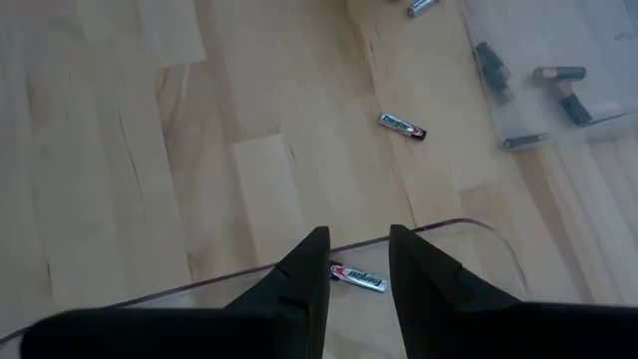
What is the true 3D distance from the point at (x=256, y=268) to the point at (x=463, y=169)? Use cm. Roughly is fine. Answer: 20 centimeters
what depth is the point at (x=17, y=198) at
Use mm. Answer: 235 millimeters
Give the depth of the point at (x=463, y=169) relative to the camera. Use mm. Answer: 291 millimeters
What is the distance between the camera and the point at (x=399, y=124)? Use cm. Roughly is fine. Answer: 28 centimeters
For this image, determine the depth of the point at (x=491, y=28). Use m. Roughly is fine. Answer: 0.33 meters
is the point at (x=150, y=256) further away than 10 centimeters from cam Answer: yes
